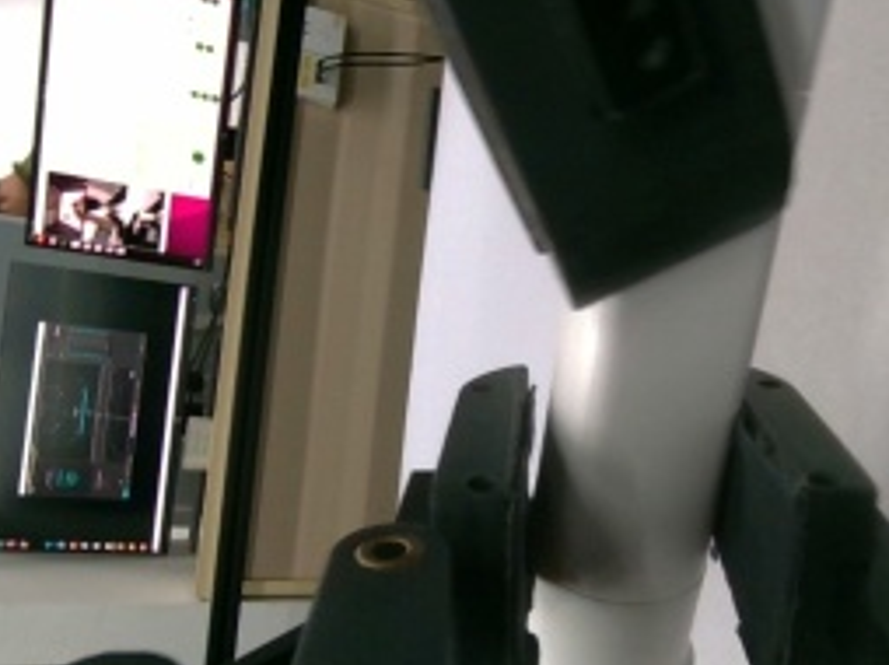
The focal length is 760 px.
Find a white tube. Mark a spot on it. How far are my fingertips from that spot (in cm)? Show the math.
Where the fingertips would meet: pixel (608, 435), depth ~ 11.4 cm
White tube: pixel (659, 344), depth ~ 7.9 cm
Forward = object depth - fingertip depth = 7.9 - 11.4 = -3.5 cm
Right of the fingertips ~ 0.2 cm
Down from the fingertips ~ -1.2 cm
Total distance = sqrt(forward**2 + right**2 + down**2) = sqrt((-3.5)**2 + 0.2**2 + (-1.2)**2) = 3.7 cm
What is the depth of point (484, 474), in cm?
8.0
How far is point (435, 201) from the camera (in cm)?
44.6
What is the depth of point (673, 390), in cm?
8.1
